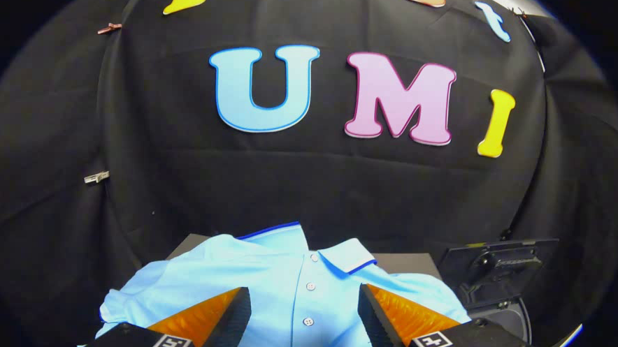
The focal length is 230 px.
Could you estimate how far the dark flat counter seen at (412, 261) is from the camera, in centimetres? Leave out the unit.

27.2

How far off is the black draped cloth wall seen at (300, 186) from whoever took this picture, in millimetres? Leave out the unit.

738

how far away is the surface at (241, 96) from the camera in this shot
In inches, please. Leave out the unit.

24.2

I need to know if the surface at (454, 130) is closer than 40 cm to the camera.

no

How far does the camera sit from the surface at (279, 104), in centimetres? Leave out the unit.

63.7

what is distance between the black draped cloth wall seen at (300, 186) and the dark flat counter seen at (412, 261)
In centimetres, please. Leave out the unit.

50.6

